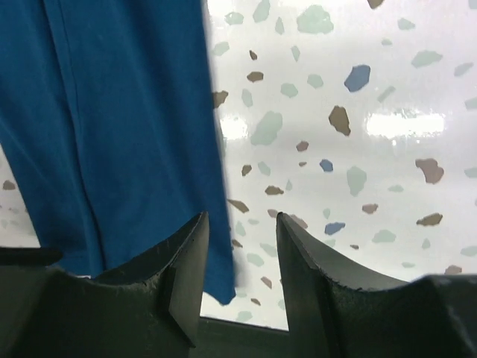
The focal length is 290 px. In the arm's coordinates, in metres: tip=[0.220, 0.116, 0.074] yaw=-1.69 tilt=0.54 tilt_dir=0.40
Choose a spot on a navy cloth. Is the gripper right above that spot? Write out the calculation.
Navy cloth: pixel (108, 130)
Spot straight below the gripper: (269, 172)
Error right in the image ~ -0.127 m
Error up in the image ~ 0.023 m
Image right, in the arm's axes = (cos(yaw), sin(yaw)) = (cos(-1.69), sin(-1.69)) = (-0.119, -0.993)
Image up, in the arm's axes = (-sin(yaw), cos(yaw)) = (0.993, -0.119)
Move = error right * image right + error up * image up = -0.127 * (-0.119, -0.993) + 0.023 * (0.993, -0.119) = (0.038, 0.123) m
New position = tip + move = (0.220, 0.116) + (0.038, 0.123) = (0.258, 0.239) m
Distance to move = sqrt(0.038**2 + 0.123**2) = 0.129 m
Lined up (within 0.02 m)? 0.129 >= 0.02, so no
